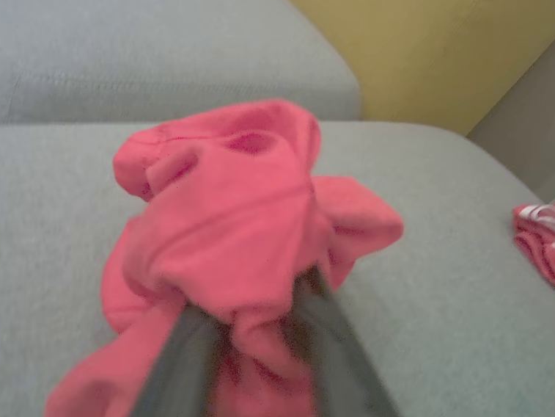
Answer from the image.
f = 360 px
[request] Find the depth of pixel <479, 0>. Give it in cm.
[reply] 53.7 cm
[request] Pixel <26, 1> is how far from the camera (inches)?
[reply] 15.9 in
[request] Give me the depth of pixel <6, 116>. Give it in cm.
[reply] 36.4 cm
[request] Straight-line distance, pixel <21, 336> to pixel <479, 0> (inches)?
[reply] 26.4 in
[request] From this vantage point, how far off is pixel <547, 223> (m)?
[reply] 0.362 m
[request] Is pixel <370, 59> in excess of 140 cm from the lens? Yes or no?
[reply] No
